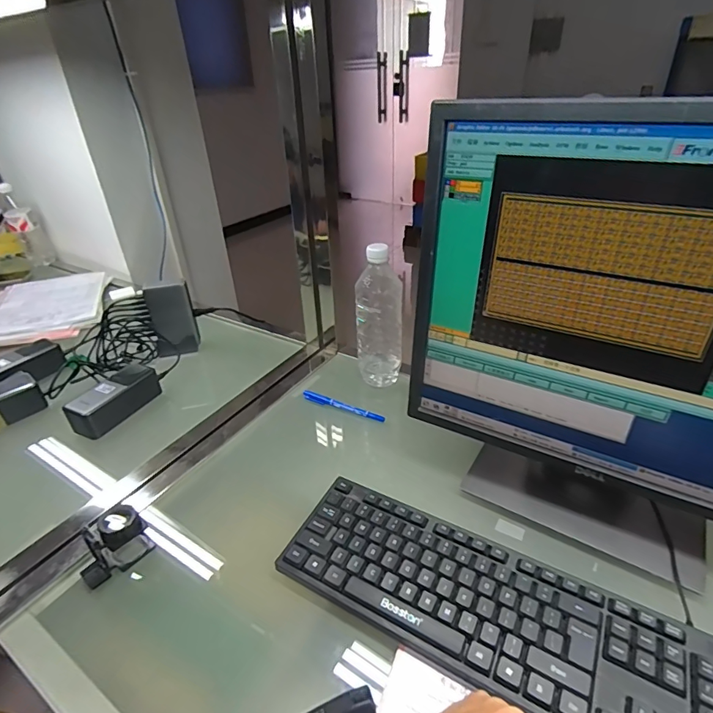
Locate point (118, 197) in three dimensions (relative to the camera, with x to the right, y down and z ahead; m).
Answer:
(-0.592, -0.397, 1.097)

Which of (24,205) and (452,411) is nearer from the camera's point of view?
(452,411)

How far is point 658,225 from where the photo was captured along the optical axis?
0.336 m

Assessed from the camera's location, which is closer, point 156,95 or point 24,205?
point 156,95

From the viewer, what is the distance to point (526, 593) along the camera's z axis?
402 millimetres

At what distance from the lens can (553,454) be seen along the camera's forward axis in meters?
0.462

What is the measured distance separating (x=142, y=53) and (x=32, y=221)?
1.879ft

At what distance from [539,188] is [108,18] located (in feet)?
3.492

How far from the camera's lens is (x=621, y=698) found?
33.7 centimetres

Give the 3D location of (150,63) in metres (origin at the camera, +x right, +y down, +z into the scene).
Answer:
(-0.495, -0.705, 1.059)

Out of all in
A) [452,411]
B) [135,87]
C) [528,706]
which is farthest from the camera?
[135,87]

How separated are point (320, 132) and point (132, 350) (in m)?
0.533

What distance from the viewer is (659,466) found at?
410 millimetres

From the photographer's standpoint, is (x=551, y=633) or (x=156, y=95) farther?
(x=156, y=95)

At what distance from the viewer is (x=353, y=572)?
1.414 feet

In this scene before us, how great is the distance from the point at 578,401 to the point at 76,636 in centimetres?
53.3

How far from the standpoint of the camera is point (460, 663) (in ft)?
1.196

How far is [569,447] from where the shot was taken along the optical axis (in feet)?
1.479

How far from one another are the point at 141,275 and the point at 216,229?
265mm

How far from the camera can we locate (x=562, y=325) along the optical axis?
0.403 meters

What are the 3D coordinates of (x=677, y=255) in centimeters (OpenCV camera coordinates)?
(24.6, -7.7, 33.7)

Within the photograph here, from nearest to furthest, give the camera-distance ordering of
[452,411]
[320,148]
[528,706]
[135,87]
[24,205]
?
[528,706]
[452,411]
[320,148]
[135,87]
[24,205]

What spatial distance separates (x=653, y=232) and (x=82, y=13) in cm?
115.1
